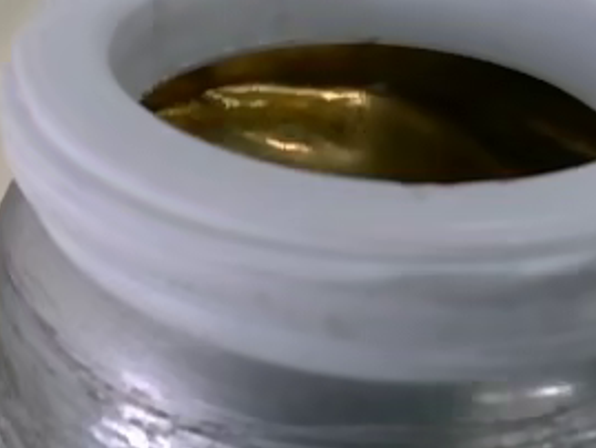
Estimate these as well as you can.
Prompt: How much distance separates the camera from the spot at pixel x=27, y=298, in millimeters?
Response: Around 55 mm.

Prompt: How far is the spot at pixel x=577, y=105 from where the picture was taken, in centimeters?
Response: Close to 6.6 cm.

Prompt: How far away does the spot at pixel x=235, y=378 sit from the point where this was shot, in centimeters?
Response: 5.2 cm from the camera.

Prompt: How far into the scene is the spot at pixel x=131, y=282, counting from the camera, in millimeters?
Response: About 51 mm from the camera.

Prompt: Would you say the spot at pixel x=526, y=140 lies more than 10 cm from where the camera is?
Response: No.

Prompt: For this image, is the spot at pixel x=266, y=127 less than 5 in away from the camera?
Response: Yes.

